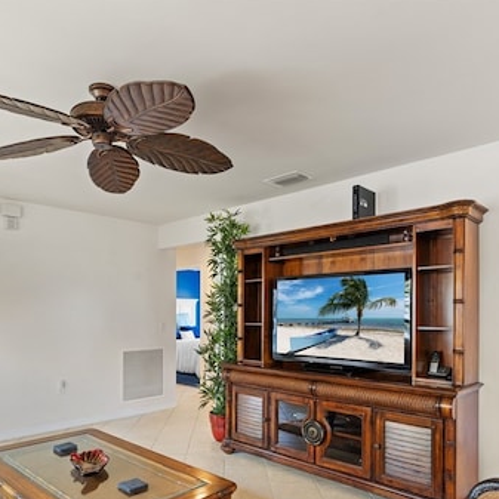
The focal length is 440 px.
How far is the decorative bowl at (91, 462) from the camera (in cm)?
213.5
